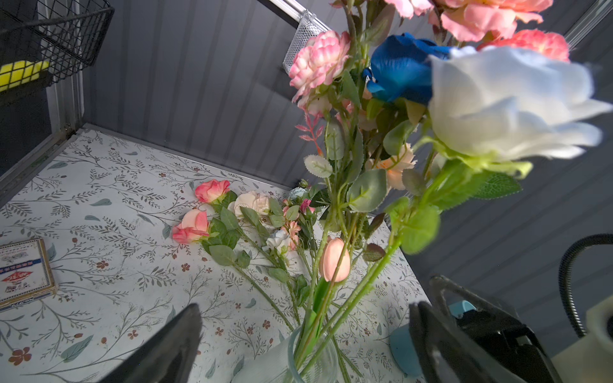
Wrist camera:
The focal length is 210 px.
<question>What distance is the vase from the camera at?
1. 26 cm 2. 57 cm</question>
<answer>1</answer>
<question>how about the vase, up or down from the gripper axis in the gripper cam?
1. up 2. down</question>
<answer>2</answer>
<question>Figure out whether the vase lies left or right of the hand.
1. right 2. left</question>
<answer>2</answer>
